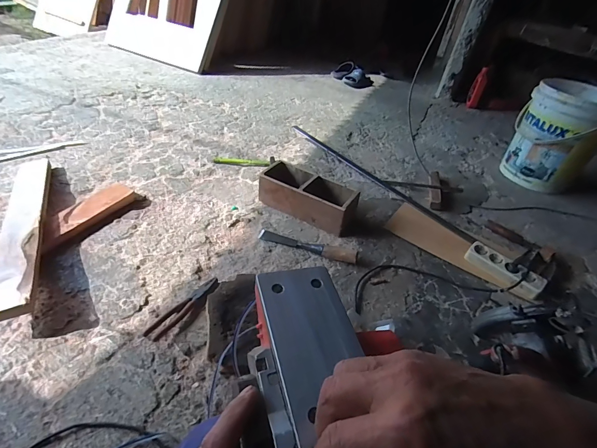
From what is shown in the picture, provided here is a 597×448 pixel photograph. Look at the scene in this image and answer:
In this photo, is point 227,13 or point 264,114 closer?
point 264,114

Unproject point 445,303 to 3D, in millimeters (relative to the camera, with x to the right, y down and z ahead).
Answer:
(376, 203, 858)

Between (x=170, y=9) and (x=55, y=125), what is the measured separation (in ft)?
4.404

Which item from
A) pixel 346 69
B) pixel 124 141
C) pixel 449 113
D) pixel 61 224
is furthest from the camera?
pixel 346 69

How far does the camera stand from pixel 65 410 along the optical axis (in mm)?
581

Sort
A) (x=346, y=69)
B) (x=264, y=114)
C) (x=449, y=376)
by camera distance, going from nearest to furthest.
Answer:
(x=449, y=376)
(x=264, y=114)
(x=346, y=69)

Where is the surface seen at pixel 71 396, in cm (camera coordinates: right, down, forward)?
(-40.5, 30.8, 60.1)

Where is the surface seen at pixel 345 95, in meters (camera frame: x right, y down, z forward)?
(0.281, -0.767, 2.013)

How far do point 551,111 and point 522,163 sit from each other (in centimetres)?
21.0

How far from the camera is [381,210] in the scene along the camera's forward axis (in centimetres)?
113.3

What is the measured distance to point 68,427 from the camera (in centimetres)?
56.3

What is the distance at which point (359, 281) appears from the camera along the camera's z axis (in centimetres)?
87.3

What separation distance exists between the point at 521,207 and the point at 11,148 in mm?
1853

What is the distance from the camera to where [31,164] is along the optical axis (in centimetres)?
110.7

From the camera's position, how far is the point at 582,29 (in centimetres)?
173.9

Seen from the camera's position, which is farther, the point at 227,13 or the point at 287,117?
the point at 227,13

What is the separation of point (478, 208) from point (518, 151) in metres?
0.371

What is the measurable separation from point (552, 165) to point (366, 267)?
93.5cm

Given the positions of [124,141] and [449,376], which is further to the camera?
[124,141]

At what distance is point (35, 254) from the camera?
0.760 meters

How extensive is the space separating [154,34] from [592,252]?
2.552 m

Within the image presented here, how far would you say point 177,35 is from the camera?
216.1 centimetres

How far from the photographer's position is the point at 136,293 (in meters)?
0.794
